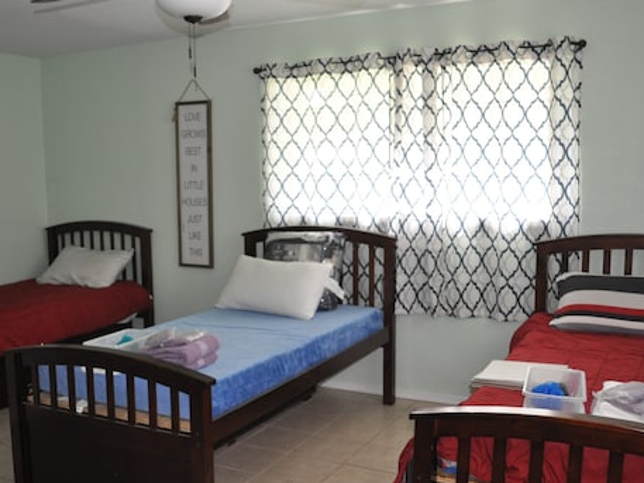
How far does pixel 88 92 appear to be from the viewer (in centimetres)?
542

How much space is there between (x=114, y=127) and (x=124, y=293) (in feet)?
4.36

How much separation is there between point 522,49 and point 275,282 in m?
1.90

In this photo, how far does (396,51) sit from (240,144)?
126 centimetres

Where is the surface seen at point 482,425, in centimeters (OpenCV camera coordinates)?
(48, 56, 212)

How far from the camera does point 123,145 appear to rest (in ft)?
17.5

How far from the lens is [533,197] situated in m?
4.03

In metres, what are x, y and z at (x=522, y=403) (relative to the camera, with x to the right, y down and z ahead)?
(0.69, 0.56, 2.43)

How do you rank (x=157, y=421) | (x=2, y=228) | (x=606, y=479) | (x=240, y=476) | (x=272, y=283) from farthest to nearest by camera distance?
(x=2, y=228) → (x=272, y=283) → (x=240, y=476) → (x=157, y=421) → (x=606, y=479)

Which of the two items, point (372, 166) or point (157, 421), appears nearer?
point (157, 421)

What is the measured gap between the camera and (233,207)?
4.92 meters

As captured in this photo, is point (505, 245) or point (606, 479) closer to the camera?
point (606, 479)

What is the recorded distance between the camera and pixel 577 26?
3.89 m

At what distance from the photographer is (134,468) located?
272 cm

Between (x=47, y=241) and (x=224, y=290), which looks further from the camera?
(x=47, y=241)

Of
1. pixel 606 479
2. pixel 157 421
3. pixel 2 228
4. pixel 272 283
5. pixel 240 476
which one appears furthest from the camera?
pixel 2 228

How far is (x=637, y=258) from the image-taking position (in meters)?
3.85

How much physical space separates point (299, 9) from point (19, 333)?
259cm

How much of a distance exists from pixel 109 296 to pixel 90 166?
1.23 metres

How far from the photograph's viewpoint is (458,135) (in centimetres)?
417

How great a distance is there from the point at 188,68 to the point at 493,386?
3357mm

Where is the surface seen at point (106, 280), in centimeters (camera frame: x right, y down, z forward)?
(-155, 28, 494)

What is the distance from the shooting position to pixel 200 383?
2.53 m
